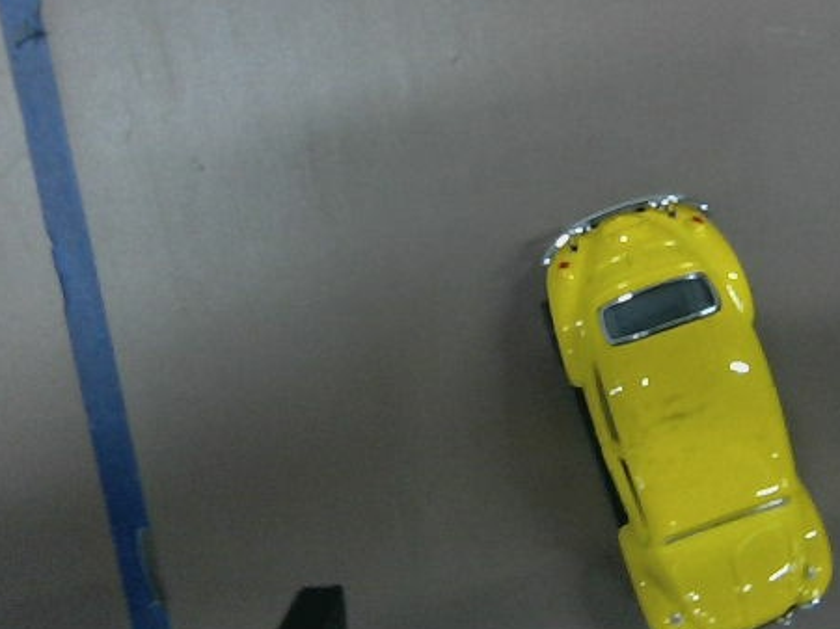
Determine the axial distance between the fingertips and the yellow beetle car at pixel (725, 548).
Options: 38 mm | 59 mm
38 mm
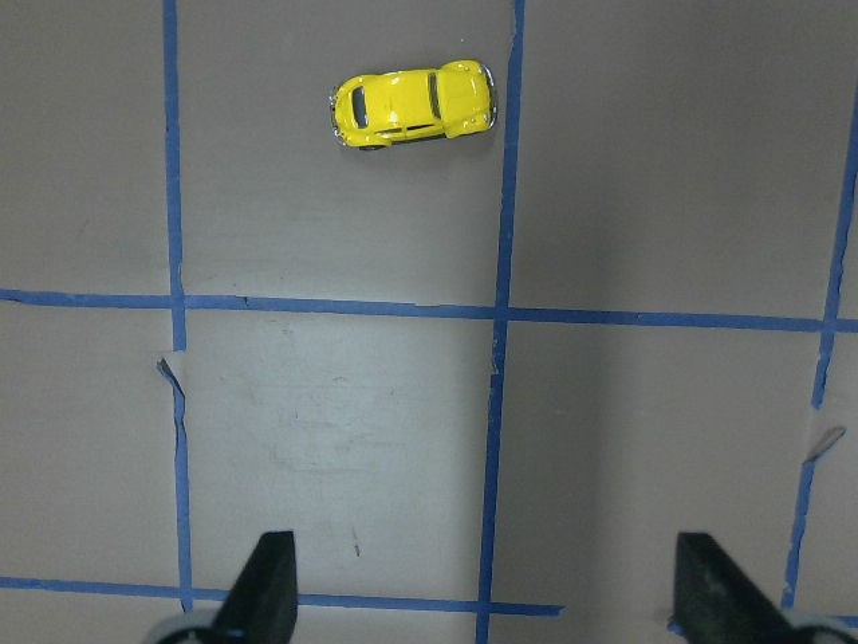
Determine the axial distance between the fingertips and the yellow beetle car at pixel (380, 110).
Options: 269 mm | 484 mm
269 mm
